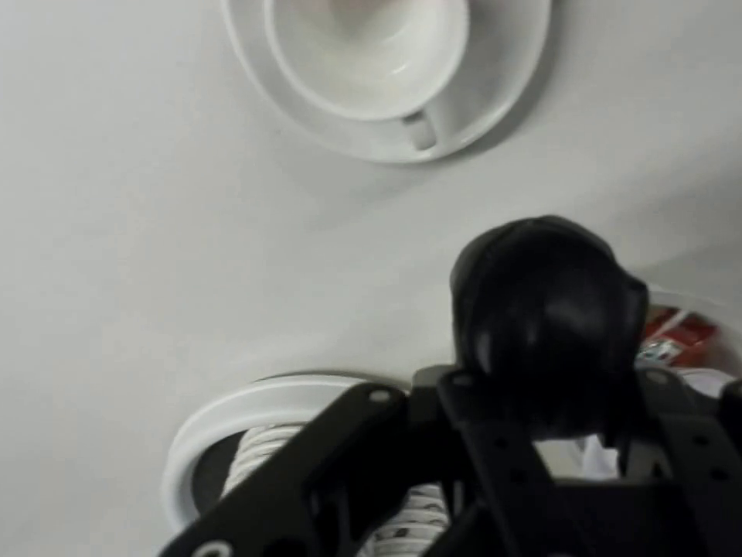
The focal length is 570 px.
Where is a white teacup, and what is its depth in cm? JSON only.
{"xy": [370, 52], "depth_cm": 19.8}
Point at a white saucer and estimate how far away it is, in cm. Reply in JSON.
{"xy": [456, 105], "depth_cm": 23.5}
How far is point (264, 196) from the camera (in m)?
0.28
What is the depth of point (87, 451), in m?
0.41
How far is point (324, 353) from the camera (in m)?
0.34
